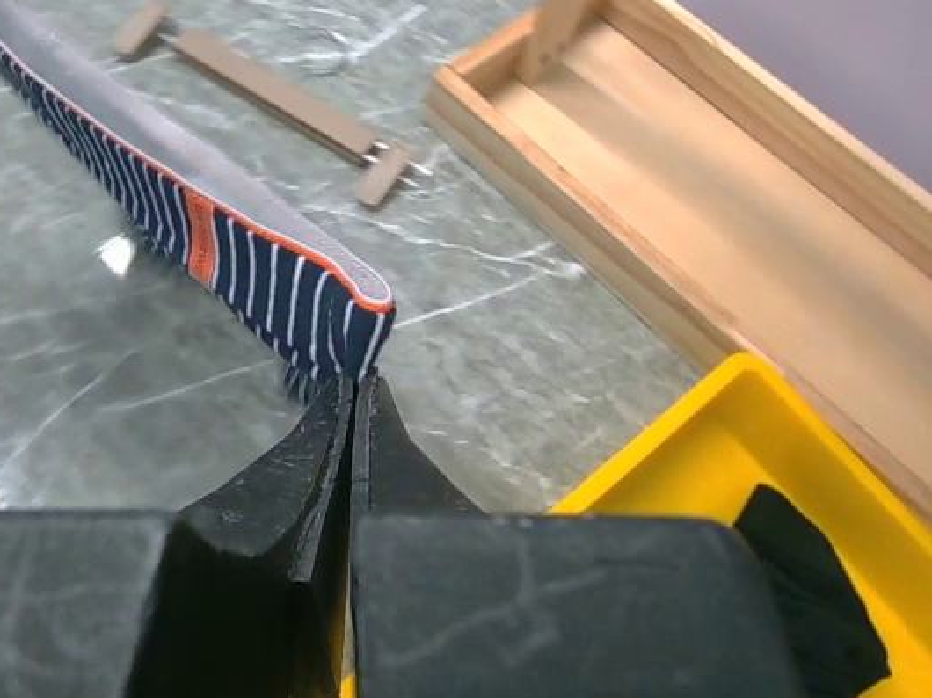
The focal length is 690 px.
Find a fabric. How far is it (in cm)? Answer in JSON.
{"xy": [836, 644], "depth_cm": 37.8}
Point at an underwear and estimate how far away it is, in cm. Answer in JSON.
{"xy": [317, 305], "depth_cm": 15.4}
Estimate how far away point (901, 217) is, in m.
0.55
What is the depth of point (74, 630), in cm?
3.0
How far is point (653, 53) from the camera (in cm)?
63.0
